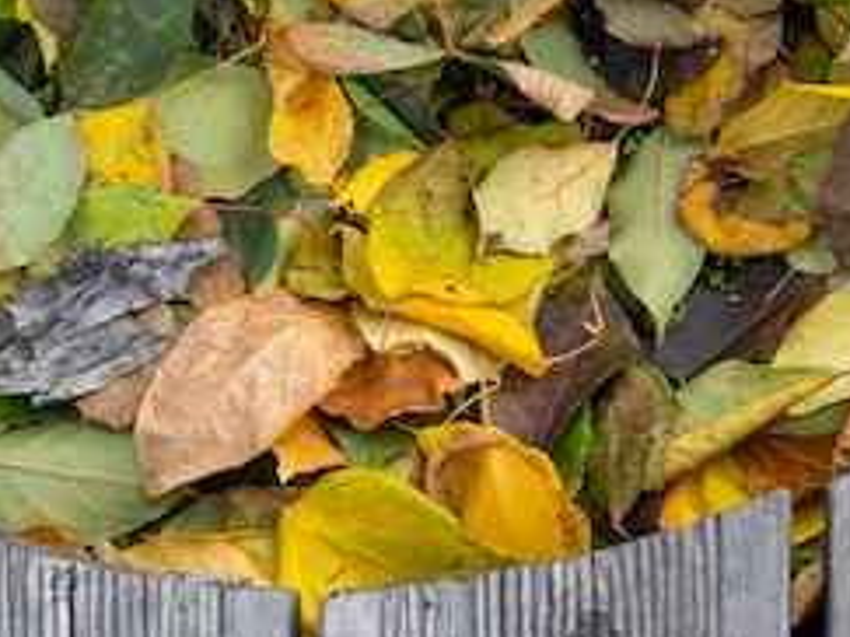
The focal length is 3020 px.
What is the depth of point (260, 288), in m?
1.010
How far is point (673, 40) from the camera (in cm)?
100.4
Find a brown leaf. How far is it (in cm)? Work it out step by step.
Location: (239, 383)
Edge pixels: (141, 460), (337, 309)
Apparent span = sqrt((337 - 141)**2 + (460 - 309)**2) = 247 px
Physical span ~ 8.1 cm
Distance = focal length * physical span / apparent span = 3020 * 8.1 / 247 = 99.0 cm
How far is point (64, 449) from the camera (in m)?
1.007
